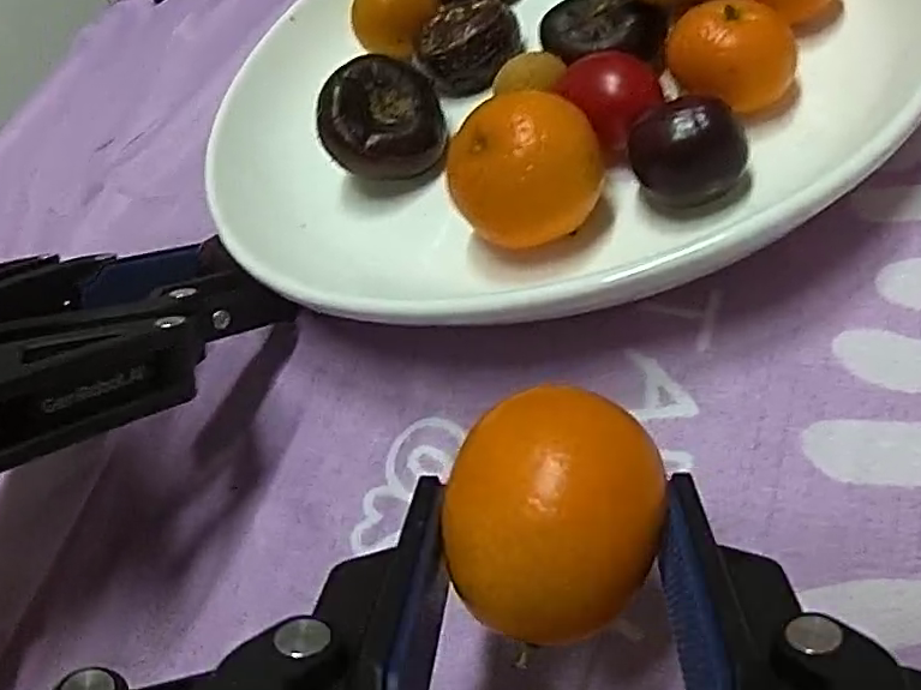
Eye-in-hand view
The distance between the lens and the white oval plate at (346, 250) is 22cm.
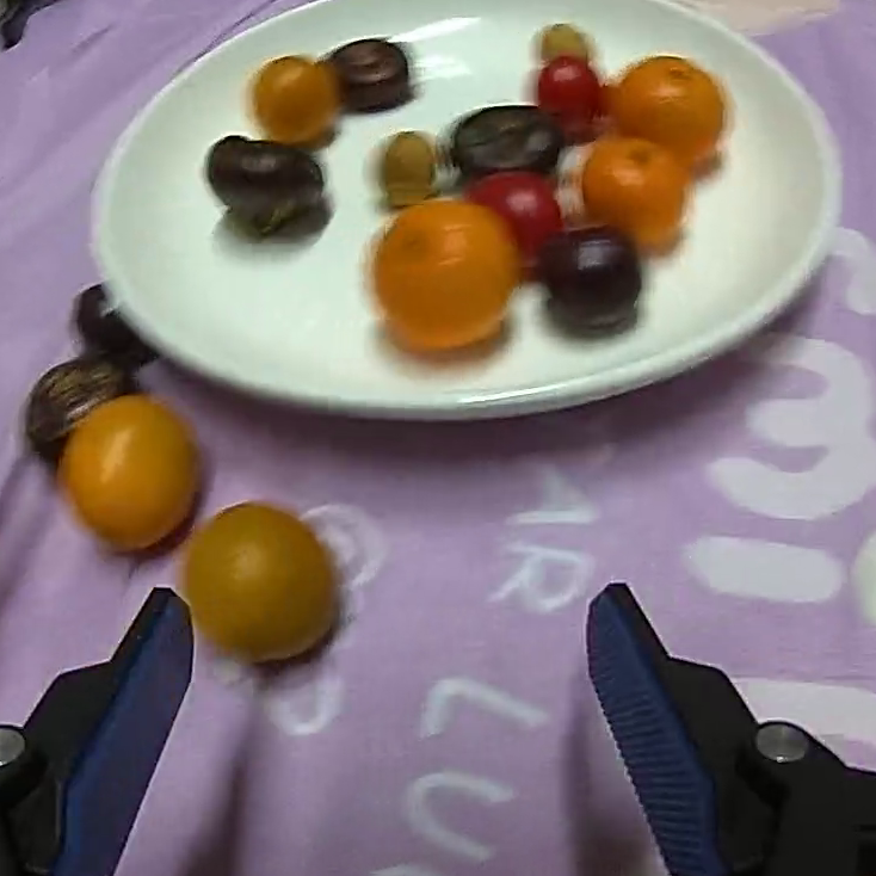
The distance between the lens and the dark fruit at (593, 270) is 19cm.
